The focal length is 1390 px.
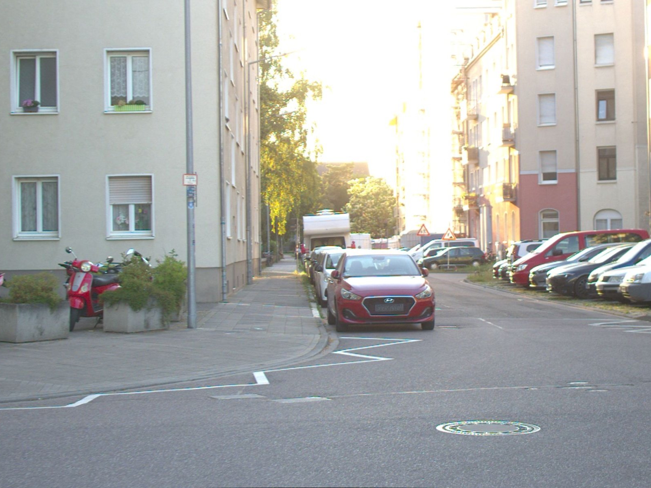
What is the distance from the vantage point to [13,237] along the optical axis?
112ft

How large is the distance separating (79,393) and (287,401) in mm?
2940

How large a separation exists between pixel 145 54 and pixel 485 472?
26504 millimetres

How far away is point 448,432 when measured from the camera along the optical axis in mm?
10982

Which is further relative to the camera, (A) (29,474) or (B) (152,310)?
(B) (152,310)

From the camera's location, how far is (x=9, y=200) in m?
34.3

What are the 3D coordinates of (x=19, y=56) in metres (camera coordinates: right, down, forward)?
(-7.55, -4.61, 34.33)

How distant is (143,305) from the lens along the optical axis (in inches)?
894

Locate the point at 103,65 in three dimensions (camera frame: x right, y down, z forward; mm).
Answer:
(-5485, -4386, 34347)

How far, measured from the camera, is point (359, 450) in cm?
1007

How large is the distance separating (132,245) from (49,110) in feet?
12.8

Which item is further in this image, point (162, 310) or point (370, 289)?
point (370, 289)

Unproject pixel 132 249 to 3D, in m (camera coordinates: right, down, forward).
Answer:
(-4.76, 0.15, 34.34)

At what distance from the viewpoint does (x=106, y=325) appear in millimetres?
23581

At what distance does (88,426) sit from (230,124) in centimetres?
2245

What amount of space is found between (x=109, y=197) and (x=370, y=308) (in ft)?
38.6

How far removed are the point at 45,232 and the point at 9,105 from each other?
10.6 ft

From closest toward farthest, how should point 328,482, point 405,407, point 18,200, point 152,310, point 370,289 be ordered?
point 328,482, point 405,407, point 152,310, point 370,289, point 18,200

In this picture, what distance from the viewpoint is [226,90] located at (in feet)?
113

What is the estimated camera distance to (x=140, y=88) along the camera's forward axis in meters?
34.7

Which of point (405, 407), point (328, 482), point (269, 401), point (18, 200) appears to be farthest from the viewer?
point (18, 200)

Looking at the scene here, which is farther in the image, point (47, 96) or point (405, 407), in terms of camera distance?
point (47, 96)

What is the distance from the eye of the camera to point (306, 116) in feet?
252
